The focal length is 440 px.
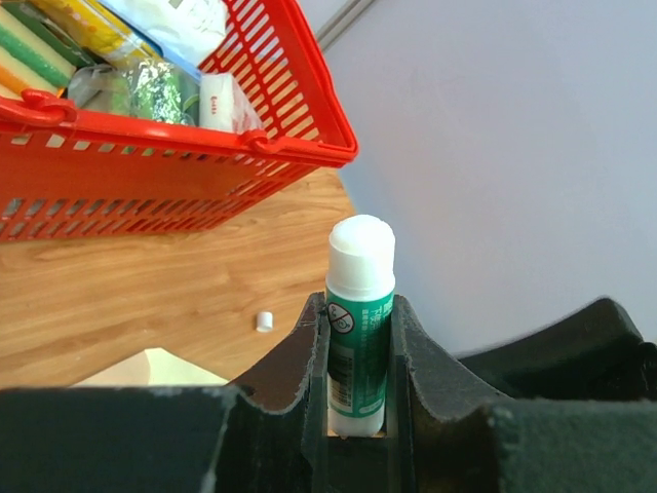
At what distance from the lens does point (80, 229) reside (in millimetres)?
448

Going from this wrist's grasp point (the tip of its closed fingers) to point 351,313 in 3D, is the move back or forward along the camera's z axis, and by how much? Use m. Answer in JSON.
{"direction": "back", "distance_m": 0.030}

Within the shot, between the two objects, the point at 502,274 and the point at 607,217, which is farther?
the point at 502,274

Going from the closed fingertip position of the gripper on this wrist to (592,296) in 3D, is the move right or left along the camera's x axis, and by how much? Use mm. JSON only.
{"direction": "right", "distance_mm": 419}

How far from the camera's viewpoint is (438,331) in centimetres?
86.6

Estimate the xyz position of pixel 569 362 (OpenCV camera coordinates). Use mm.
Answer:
(87, 42, 152)

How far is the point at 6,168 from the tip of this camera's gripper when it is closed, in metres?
0.283

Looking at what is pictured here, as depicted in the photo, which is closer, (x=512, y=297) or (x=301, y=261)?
(x=301, y=261)

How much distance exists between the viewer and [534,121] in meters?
0.708

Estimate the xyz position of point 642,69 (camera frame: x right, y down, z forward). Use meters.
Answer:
(0.458, -0.259, 0.607)

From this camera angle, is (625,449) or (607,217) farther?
(607,217)

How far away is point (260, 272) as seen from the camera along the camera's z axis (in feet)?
2.079

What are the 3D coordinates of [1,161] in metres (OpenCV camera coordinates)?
(-0.207, -0.054, 0.298)

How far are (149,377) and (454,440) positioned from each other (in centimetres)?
47.9

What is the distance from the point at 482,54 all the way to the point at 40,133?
0.699m

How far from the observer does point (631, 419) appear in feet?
0.101

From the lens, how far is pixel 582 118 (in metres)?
0.663

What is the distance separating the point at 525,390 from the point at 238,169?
335 millimetres

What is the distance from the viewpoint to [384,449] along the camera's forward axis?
139 millimetres

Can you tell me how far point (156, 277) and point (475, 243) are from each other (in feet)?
1.779

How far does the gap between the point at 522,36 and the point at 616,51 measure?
147 mm

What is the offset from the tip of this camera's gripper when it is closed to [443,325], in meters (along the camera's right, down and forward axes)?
(0.217, 0.136, 0.709)

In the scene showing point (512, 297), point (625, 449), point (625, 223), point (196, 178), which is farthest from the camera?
point (512, 297)

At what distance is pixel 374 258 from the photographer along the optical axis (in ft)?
0.365

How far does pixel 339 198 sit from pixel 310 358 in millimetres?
773

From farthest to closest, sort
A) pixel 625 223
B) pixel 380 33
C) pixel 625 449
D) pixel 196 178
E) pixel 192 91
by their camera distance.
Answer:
pixel 380 33 → pixel 625 223 → pixel 196 178 → pixel 192 91 → pixel 625 449

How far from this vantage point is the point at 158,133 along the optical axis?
12.11 inches
